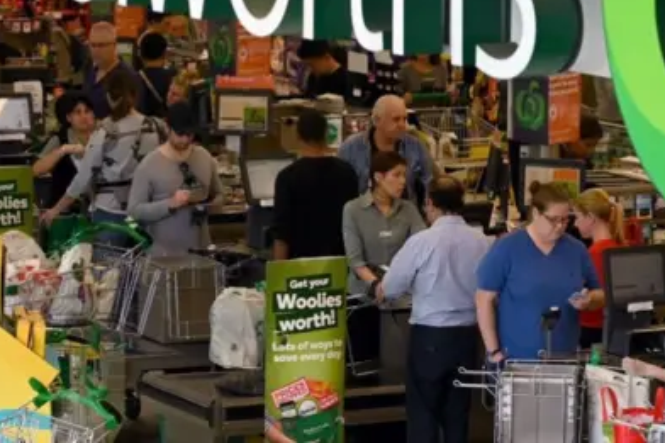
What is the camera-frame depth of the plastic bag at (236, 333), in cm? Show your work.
Edges: (237, 287), (238, 369)
Real size parallel to the image plane ≈ 34.4 cm
Size in the image = √((238 - 237)² + (369 - 287)²) = 82 px
Focal length ≈ 2280 px
Distance = focal length · real size / size in the image = 2280 · 34.4 / 82 = 956.5 cm
